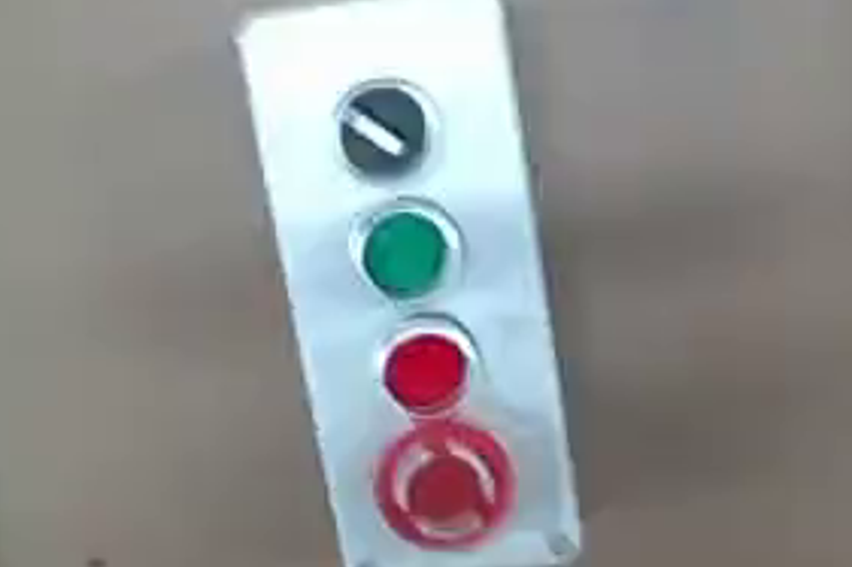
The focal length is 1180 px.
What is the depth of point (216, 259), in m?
0.398
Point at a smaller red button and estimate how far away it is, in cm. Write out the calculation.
Position in the image: (422, 371)
Edges: (383, 372), (468, 372)
Size in the image = 468 - 383 = 85 px
Physical size ~ 2.4 cm
Depth = focal length * physical size / size in the image = 1180 * 2.4 / 85 = 33.3 cm
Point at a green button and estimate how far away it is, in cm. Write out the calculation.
Position in the image: (404, 256)
Edges: (375, 285), (436, 224)
Size in the image = sqrt((436 - 375)**2 + (285 - 224)**2) = 86 px
Physical size ~ 2.3 cm
Depth = focal length * physical size / size in the image = 1180 * 2.3 / 86 = 31.6 cm
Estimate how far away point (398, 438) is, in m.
0.328
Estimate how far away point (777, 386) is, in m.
0.410
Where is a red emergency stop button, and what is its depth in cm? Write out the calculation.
Position in the image: (444, 489)
Edges: (377, 483), (510, 483)
Size in the image = 510 - 377 = 133 px
Physical size ~ 3.7 cm
Depth = focal length * physical size / size in the image = 1180 * 3.7 / 133 = 32.8 cm
